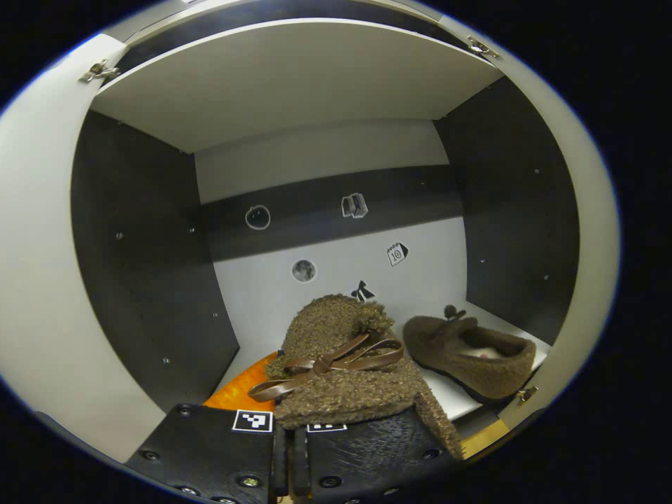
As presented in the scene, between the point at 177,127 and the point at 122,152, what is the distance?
10.1 cm

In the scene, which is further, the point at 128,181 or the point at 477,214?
the point at 477,214

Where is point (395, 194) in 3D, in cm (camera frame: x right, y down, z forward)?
(11.0, -11.7, 38.5)

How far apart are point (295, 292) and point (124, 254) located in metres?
0.287

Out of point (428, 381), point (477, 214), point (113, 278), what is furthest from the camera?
point (477, 214)

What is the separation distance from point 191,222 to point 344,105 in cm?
32.9

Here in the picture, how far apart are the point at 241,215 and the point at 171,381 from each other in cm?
30.3

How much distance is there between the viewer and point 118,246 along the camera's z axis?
13.2 cm

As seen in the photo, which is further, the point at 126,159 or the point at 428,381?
the point at 428,381

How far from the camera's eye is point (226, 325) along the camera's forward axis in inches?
14.10

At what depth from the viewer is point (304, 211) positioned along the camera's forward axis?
1.195ft

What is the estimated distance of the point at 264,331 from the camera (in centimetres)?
39.0

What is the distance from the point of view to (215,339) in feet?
0.980

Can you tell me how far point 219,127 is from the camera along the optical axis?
25.1 centimetres

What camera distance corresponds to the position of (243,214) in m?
0.348

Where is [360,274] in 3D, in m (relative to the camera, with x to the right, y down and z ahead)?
(0.045, 0.045, 0.400)

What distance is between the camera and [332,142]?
13.84 inches

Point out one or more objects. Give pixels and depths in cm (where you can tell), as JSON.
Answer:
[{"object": "parked shoe", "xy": [470, 353], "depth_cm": 19.5}, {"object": "shelf", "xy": [446, 399]}]
